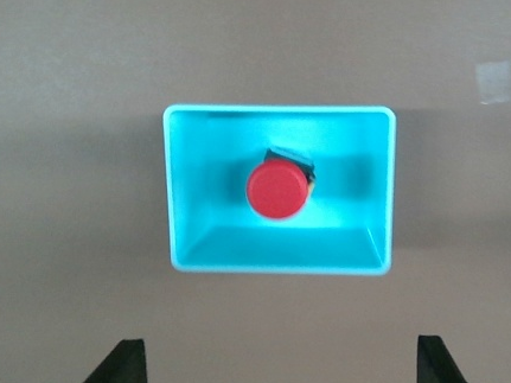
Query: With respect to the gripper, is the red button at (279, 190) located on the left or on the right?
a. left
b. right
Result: a. left
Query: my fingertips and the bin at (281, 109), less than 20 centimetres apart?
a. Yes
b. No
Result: a. Yes
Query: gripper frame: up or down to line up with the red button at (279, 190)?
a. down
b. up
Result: b. up
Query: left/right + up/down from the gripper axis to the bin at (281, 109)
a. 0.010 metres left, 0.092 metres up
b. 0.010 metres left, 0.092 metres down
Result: a. 0.010 metres left, 0.092 metres up
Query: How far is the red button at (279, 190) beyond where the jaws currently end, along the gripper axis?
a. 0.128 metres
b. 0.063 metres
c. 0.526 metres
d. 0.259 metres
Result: a. 0.128 metres
